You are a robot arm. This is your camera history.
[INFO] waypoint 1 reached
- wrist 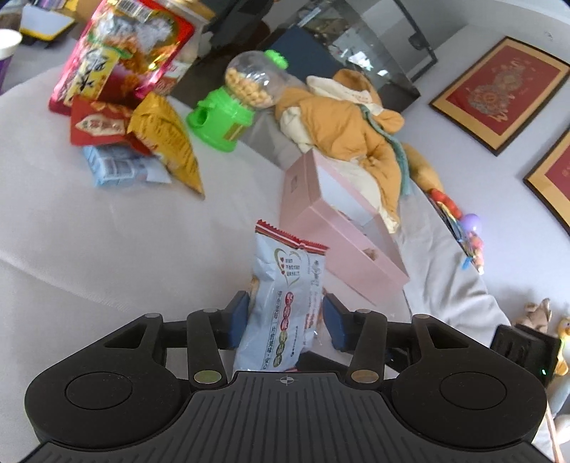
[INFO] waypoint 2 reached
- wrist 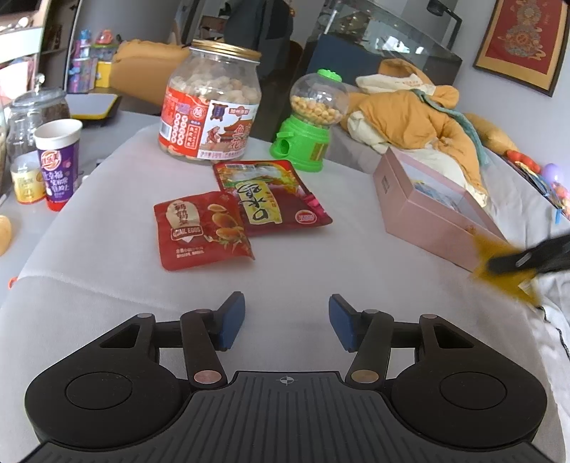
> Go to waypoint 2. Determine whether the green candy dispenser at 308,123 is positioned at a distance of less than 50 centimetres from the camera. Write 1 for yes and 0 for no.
1
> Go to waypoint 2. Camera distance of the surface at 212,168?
I'd say 29.3 centimetres.
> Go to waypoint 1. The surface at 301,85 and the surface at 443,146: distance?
My estimate is 92.2 centimetres.
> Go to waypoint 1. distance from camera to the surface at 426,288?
Somewhere near 93.6 centimetres.
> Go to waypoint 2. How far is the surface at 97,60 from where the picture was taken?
Its depth is about 183.2 centimetres.
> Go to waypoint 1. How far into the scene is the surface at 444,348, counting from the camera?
It's about 7.2 centimetres away.
